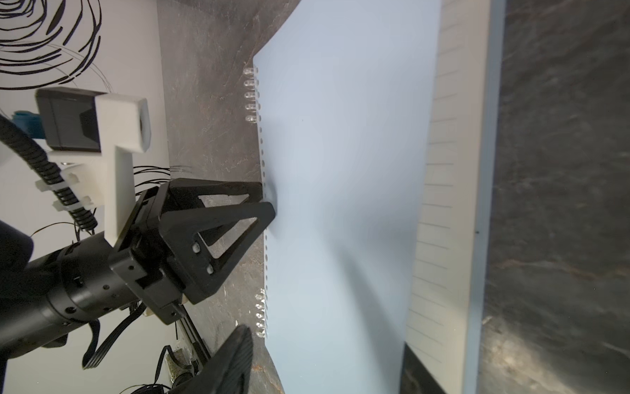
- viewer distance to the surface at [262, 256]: 24.6 cm
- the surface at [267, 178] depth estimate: 21.8 cm
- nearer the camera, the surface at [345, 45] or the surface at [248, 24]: the surface at [345, 45]
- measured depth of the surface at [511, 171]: 9.1 cm
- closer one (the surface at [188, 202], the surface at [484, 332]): the surface at [484, 332]
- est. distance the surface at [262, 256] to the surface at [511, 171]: 21.4 cm
